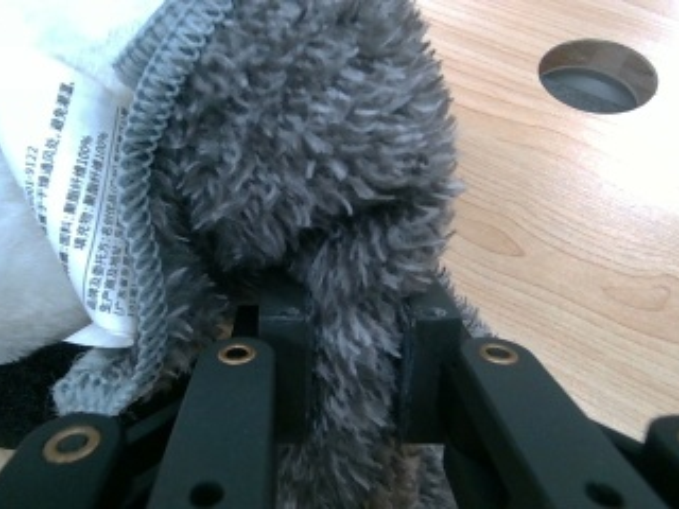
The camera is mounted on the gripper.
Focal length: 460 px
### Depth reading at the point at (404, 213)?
The distance between the lens and the point at (404, 213) is 0.082 metres.

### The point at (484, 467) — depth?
The photo places the point at (484, 467) at a depth of 0.066 metres.

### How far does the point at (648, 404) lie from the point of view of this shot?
By my estimate, the point at (648, 404) is 0.152 metres from the camera.

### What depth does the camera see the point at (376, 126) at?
The point at (376, 126) has a depth from the camera of 0.076 metres.

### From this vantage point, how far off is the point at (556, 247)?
The photo places the point at (556, 247) at a depth of 0.179 metres.

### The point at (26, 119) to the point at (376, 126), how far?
The actual distance between the point at (26, 119) and the point at (376, 126) is close to 0.056 metres.

